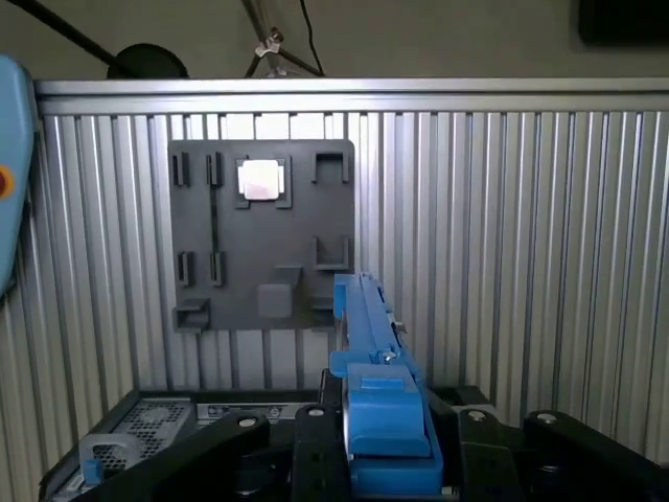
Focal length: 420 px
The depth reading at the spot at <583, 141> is 0.48 m.
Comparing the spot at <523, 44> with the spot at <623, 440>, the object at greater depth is the spot at <523, 44>.
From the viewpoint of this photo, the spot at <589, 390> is 0.51 m away.
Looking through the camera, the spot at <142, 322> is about 0.48 m away.
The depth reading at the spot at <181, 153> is 0.44 m.
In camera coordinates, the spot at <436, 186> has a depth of 0.48 m.
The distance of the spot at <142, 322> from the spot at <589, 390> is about 0.55 m.
